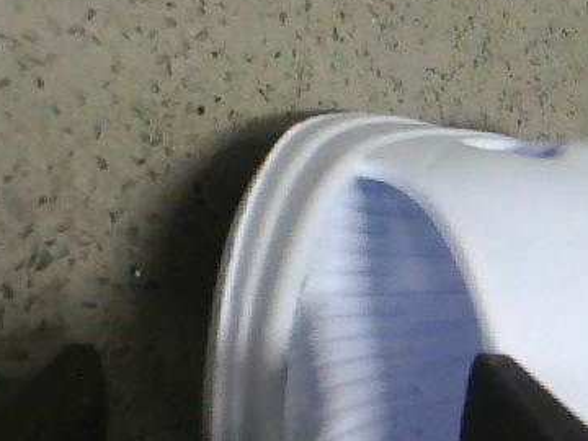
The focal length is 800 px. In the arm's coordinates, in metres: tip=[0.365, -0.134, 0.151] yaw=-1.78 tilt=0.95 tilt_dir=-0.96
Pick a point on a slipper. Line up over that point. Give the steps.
Slipper: at (399, 250)
Going straight down, the gripper lands at: (271, 406)
Offset right in the image ≈ 0.032 m
Offset up in the image ≈ 0.028 m
Image right, in the arm's axes = (cos(yaw), sin(yaw)) = (cos(-1.78), sin(-1.78)) = (-0.208, -0.978)
Image up, in the arm's axes = (-sin(yaw), cos(yaw)) = (0.978, -0.208)
Move = offset right × image right + offset up × image up = 0.032 × (-0.208, -0.978) + 0.028 × (0.978, -0.208) = (0.021, -0.037) m
Target = tip + move = (0.365, -0.134) + (0.021, -0.037) = (0.386, -0.171) m
Length of the move = √(0.021² + (-0.037)²) = 0.043 m
Lined up to begin with (within 0.02 m)? 0.043 ≥ 0.02, so no
